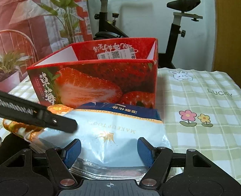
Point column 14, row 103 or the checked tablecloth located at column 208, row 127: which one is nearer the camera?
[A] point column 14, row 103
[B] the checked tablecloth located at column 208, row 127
A
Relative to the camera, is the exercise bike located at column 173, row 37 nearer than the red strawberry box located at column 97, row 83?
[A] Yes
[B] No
B
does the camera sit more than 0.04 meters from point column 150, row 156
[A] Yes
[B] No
A
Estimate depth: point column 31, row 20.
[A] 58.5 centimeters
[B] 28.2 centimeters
A
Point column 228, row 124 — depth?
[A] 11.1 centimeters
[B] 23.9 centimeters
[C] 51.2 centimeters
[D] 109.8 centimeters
B
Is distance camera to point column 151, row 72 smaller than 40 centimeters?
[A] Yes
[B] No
A
